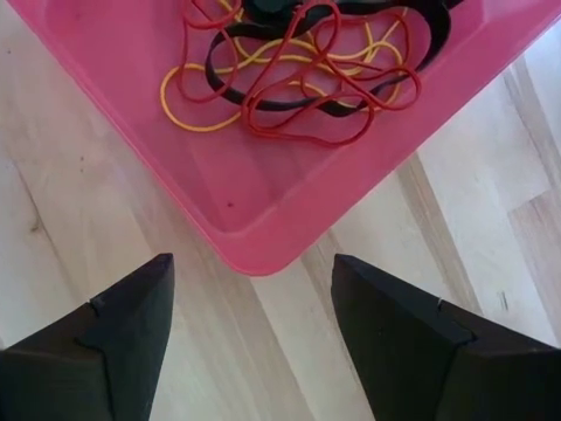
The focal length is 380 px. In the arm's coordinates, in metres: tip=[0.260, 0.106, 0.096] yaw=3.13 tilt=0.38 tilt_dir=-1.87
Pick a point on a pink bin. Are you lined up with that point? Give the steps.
Pink bin: at (262, 192)
Spot straight below the gripper: (222, 245)
Offset right in the picture ≈ 0.024 m
Offset up in the picture ≈ 0.030 m
Picture right, in the arm's axes = (cos(yaw), sin(yaw)) = (cos(3.13), sin(3.13)) = (-1.000, 0.012)
Picture up, in the arm's axes = (-sin(yaw), cos(yaw)) = (-0.012, -1.000)
Move = offset right × picture right + offset up × picture up = 0.024 × (-1.000, 0.012) + 0.030 × (-0.012, -1.000) = (-0.024, -0.030) m
Target = tip + move = (0.260, 0.106) + (-0.024, -0.030) = (0.236, 0.076) m
Distance to move = √((-0.024)² + (-0.030)²) = 0.038 m
Lined up (within 0.02 m)? 0.038 ≥ 0.02, so no
